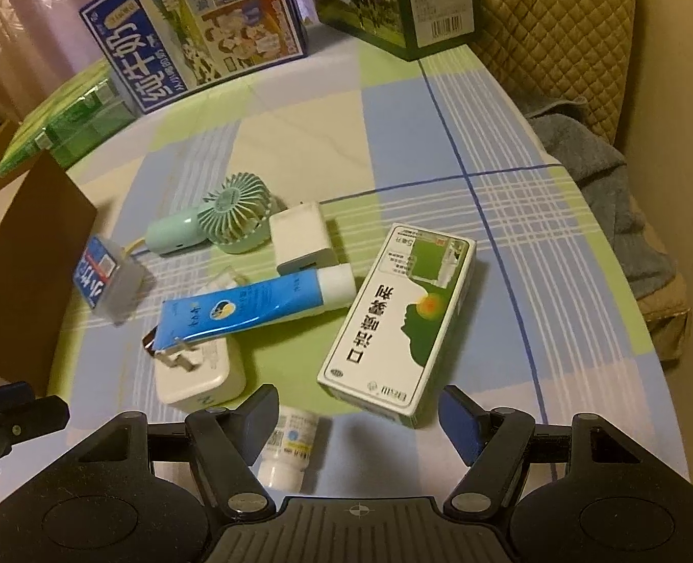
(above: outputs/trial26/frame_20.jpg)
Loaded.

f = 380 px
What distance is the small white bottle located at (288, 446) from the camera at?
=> 7.5 inches
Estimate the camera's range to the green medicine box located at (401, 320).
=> 8.3 inches
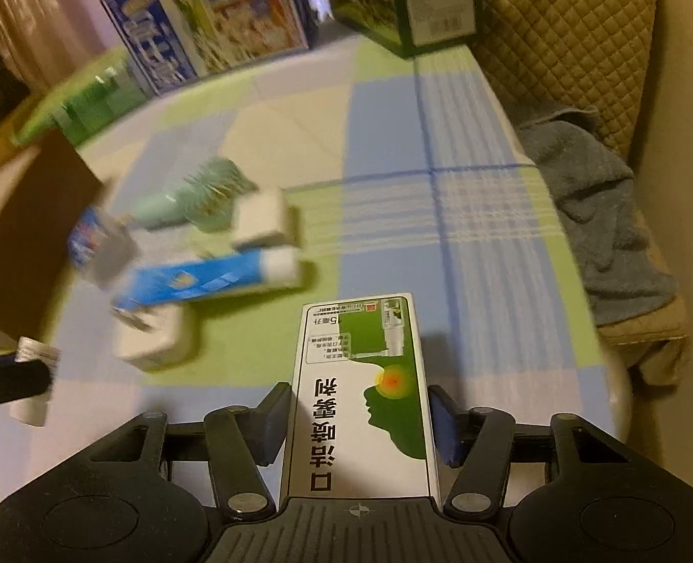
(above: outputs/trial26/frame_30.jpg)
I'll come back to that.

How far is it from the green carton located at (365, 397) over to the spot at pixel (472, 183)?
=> 8.8 inches
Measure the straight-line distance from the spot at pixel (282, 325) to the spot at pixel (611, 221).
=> 22.3 inches
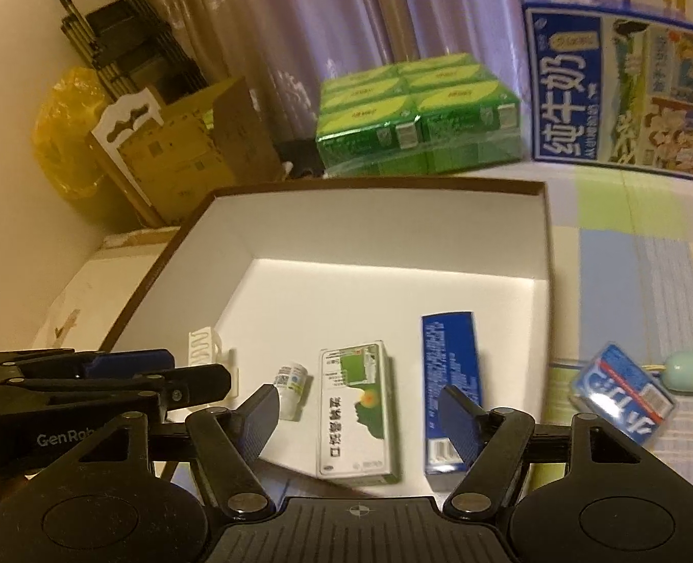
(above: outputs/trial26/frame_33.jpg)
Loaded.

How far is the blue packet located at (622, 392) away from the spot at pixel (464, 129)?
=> 13.9 inches
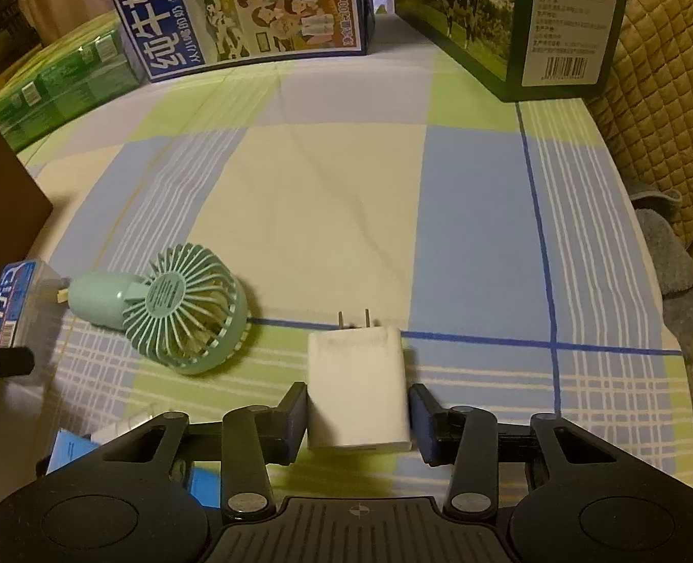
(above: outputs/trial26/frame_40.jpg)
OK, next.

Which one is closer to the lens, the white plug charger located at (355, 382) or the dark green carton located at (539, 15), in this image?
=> the white plug charger
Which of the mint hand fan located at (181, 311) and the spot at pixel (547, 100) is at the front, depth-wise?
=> the mint hand fan located at (181, 311)
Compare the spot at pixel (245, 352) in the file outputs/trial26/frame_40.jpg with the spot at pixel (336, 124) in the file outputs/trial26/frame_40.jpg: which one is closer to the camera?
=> the spot at pixel (245, 352) in the file outputs/trial26/frame_40.jpg
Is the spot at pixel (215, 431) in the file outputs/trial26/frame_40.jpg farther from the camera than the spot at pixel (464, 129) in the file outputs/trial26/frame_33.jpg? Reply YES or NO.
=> NO
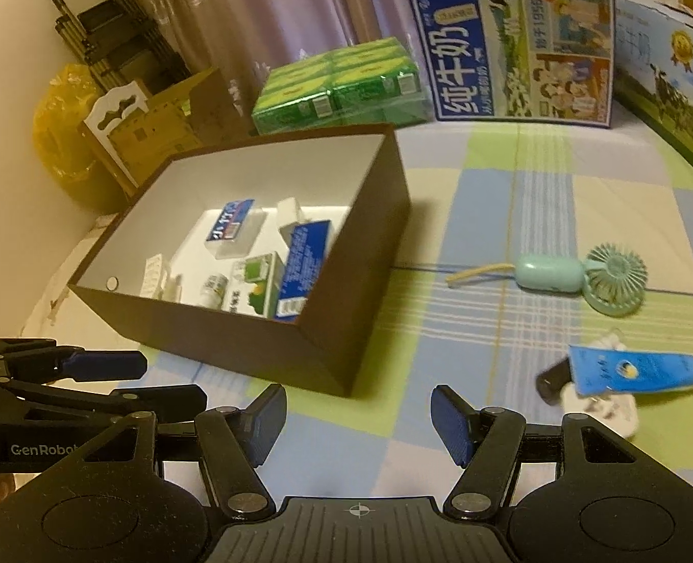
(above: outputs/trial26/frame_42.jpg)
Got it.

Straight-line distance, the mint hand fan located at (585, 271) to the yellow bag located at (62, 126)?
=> 64.5 inches
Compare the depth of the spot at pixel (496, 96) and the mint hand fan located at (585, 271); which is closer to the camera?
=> the mint hand fan located at (585, 271)
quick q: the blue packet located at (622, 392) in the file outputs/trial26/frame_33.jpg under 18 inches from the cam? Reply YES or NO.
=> YES
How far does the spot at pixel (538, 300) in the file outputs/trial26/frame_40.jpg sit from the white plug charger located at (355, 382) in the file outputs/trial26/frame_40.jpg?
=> 4.5 inches
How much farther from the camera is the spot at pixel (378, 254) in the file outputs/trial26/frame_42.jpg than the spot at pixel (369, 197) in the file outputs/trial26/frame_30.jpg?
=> 2.0 inches
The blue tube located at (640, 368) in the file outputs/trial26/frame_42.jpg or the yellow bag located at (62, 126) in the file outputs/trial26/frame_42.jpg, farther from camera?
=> the yellow bag
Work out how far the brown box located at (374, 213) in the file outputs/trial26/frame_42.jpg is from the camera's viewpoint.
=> 13.3 inches
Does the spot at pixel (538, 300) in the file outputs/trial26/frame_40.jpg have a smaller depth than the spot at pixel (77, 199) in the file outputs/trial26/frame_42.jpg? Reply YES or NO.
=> YES
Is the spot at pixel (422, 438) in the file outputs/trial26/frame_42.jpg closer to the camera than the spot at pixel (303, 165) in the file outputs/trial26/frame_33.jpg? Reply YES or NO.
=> YES
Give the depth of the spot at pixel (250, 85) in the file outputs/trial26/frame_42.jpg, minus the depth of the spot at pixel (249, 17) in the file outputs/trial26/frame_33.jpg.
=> 14.8 inches
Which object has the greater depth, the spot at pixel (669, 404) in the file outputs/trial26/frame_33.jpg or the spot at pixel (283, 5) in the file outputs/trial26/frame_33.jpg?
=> the spot at pixel (283, 5) in the file outputs/trial26/frame_33.jpg
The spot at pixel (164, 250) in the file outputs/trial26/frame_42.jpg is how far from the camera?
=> 20.5 inches
